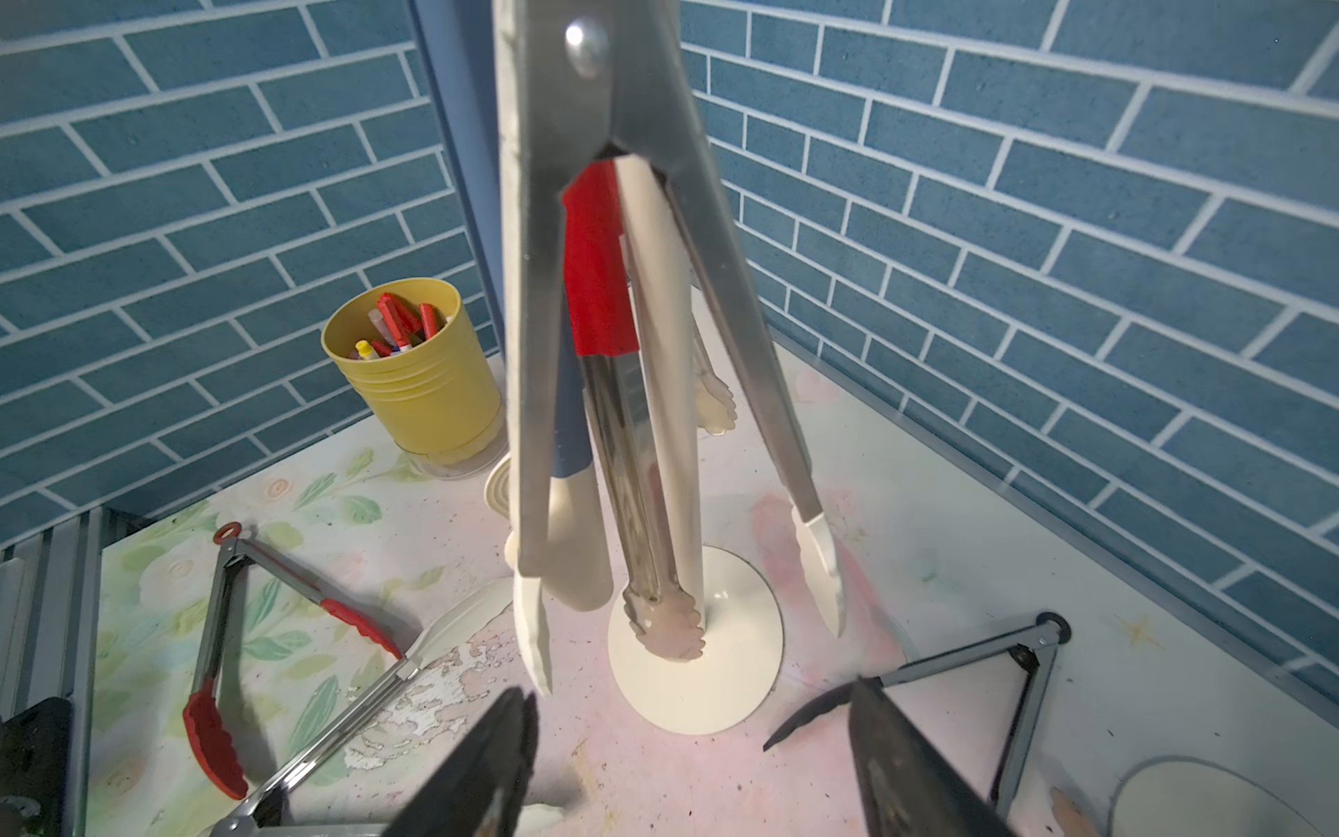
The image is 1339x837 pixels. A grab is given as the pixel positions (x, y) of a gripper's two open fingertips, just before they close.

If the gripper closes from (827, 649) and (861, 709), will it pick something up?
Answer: No

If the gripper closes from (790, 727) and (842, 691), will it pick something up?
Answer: No

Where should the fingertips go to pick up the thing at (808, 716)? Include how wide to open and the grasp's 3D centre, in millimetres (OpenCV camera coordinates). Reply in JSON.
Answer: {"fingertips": [[778, 680], [830, 759]], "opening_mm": 56, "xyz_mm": [93, 194, 345]}

